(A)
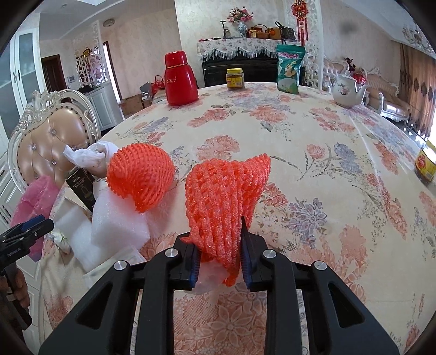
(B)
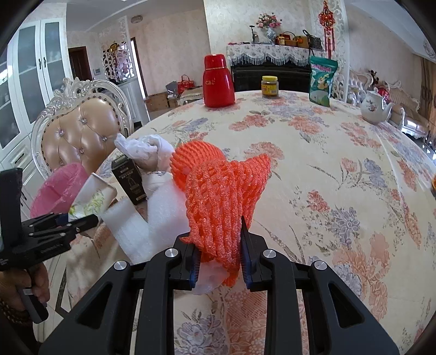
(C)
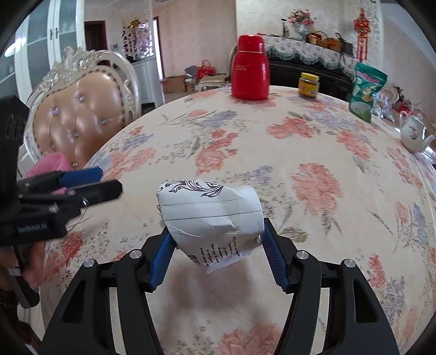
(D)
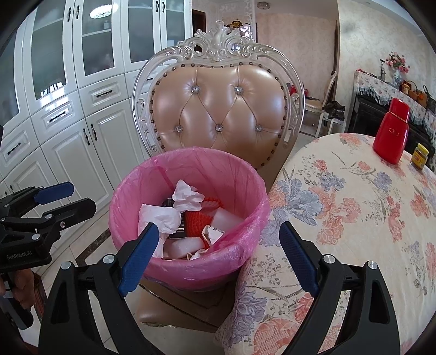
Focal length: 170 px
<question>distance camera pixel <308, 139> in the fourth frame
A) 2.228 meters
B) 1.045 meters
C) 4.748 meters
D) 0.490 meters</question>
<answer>A) 2.228 meters</answer>
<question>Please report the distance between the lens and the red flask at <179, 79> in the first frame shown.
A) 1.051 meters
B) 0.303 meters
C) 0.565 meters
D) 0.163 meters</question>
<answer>C) 0.565 meters</answer>
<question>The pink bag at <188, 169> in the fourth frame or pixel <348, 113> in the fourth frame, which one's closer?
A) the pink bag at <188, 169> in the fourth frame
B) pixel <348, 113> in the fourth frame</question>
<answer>A) the pink bag at <188, 169> in the fourth frame</answer>
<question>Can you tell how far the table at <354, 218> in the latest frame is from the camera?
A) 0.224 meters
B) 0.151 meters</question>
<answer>A) 0.224 meters</answer>
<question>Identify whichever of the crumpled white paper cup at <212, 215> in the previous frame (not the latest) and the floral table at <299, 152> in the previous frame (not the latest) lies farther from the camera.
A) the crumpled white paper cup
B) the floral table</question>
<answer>B) the floral table</answer>
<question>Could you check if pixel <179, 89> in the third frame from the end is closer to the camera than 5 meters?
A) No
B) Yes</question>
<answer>B) Yes</answer>
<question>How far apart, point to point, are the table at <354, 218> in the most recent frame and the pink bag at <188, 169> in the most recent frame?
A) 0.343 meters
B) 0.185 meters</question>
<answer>A) 0.343 meters</answer>
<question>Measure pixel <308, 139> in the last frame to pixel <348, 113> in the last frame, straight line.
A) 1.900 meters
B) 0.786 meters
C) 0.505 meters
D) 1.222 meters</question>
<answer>B) 0.786 meters</answer>
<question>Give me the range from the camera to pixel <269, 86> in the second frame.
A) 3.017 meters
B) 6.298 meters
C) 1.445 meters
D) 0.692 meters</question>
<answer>D) 0.692 meters</answer>
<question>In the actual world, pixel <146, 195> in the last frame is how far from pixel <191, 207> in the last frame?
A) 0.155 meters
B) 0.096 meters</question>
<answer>B) 0.096 meters</answer>
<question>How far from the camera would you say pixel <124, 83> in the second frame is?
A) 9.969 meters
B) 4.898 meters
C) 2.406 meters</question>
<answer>C) 2.406 meters</answer>
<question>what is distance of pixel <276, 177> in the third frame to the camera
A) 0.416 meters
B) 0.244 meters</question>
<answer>B) 0.244 meters</answer>
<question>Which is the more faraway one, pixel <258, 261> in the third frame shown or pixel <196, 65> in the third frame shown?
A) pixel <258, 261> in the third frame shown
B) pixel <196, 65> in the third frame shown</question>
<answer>B) pixel <196, 65> in the third frame shown</answer>
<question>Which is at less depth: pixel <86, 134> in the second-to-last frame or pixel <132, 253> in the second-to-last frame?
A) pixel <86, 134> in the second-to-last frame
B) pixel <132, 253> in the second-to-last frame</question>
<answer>B) pixel <132, 253> in the second-to-last frame</answer>
